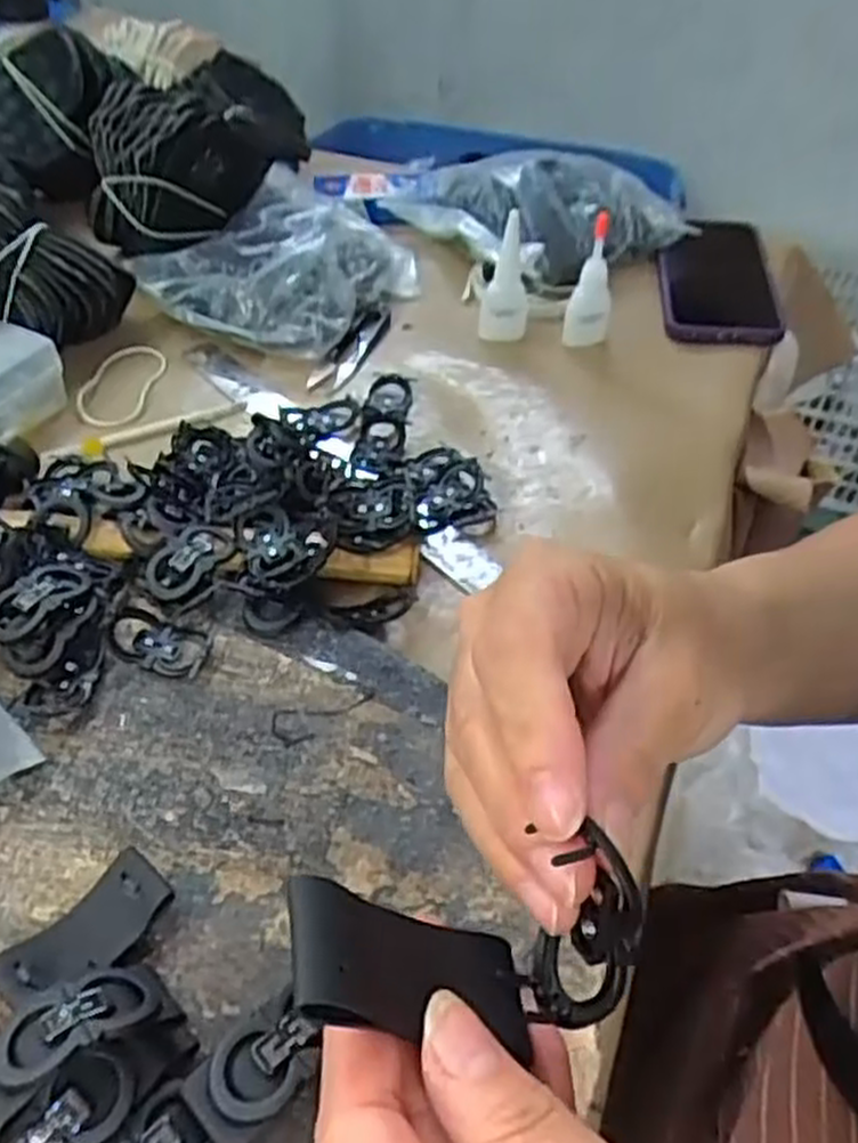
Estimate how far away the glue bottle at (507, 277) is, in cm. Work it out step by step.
Endpoints: (510, 210), (509, 342)
Physical size ≈ 8.5 cm
Apparent size = √((510 − 509)² + (342 − 210)²) = 132 px
Focal length ≈ 910 px
Distance from the camera = focal length × physical size ÷ apparent size = 910 × 8.5 ÷ 132 = 58.6 cm
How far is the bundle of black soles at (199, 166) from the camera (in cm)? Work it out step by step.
Endpoints: (92, 152), (309, 152)
Physical size ≈ 15.2 cm
Apparent size = 309 − 92 = 217 px
Distance from the camera = focal length × physical size ÷ apparent size = 910 × 15.2 ÷ 217 = 63.7 cm
